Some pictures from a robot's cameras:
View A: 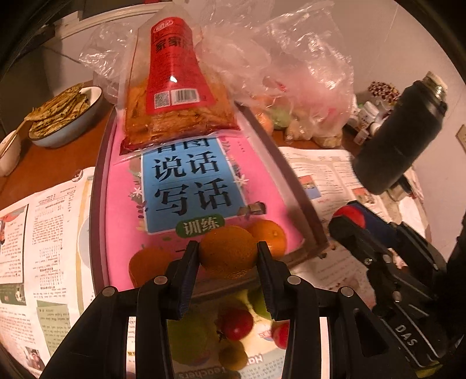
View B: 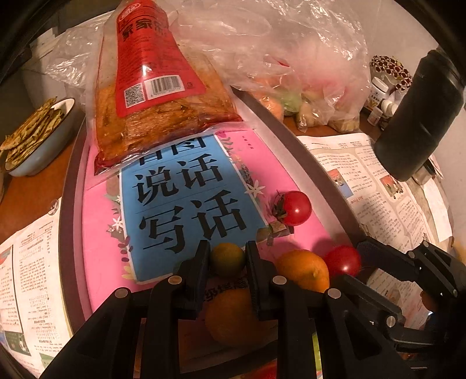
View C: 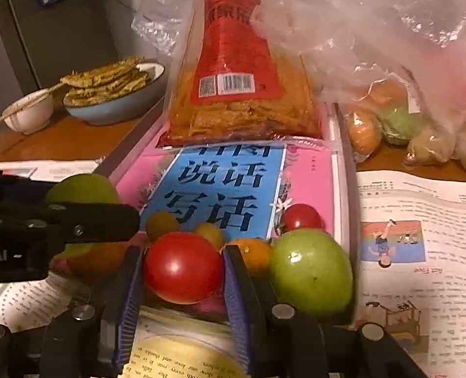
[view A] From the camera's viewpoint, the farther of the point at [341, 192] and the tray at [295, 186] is the point at [341, 192].
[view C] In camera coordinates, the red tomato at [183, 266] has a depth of 10 cm.
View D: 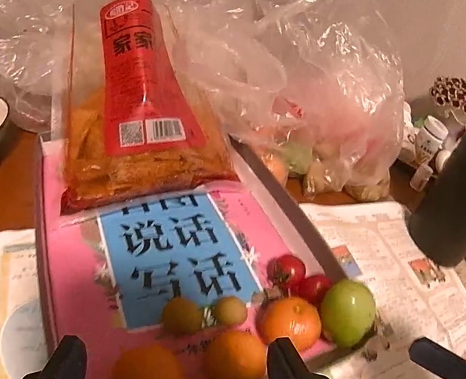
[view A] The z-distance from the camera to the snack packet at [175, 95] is 20 cm.
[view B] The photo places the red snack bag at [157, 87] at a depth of 14 cm.
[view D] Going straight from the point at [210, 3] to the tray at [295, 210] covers 26 cm.
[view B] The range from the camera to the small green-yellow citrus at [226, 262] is 11 cm.
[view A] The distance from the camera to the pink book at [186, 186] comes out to 21 cm.
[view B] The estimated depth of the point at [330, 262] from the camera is 11 cm.
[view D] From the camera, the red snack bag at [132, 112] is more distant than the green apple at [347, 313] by 8 cm.
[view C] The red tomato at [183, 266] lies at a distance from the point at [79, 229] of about 5 cm.
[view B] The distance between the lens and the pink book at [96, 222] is 13 cm.
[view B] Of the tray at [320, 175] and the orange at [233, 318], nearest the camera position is the orange.
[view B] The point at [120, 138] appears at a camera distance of 15 cm.
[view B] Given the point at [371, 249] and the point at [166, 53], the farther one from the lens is the point at [166, 53].
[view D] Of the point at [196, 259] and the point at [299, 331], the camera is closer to the point at [299, 331].
